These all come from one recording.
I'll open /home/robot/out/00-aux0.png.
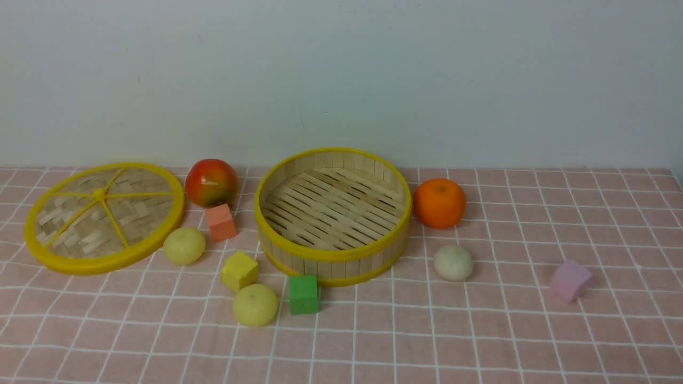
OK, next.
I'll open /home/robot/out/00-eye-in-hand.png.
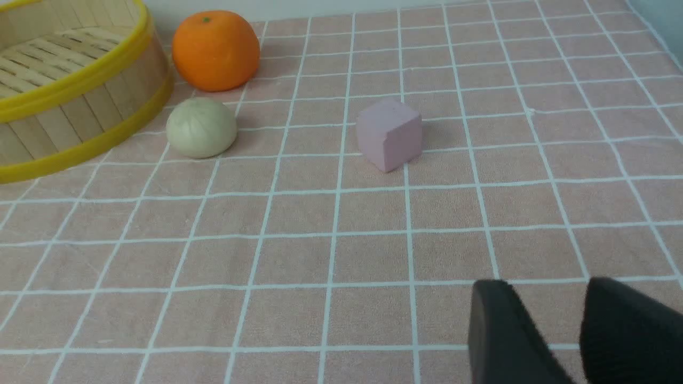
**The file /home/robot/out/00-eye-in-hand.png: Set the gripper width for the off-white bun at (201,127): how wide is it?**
53 mm

